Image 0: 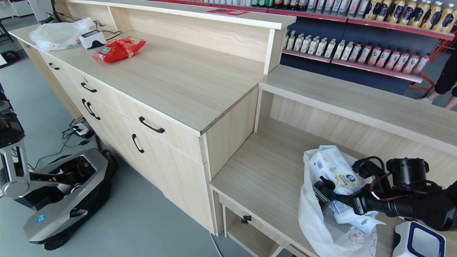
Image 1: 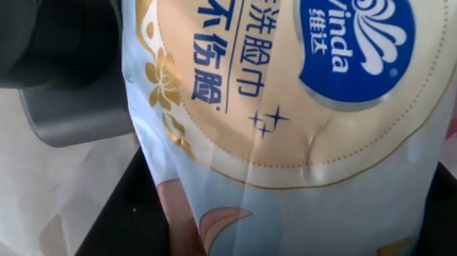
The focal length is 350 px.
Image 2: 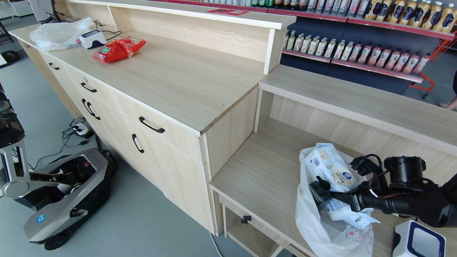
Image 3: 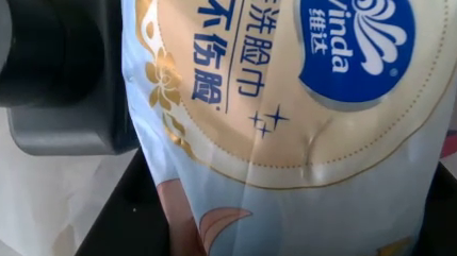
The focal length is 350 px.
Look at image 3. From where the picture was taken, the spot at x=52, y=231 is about 20 centimeters away.
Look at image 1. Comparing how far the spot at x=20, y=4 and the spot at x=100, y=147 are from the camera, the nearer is the spot at x=20, y=4.
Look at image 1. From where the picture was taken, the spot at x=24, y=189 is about 19 centimeters away.
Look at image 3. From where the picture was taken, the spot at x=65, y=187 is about 20 centimeters away.
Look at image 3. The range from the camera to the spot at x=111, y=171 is 20 centimeters.
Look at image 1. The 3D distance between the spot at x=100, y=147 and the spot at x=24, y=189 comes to 5 centimeters.
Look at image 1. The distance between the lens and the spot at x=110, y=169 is 19 centimeters.
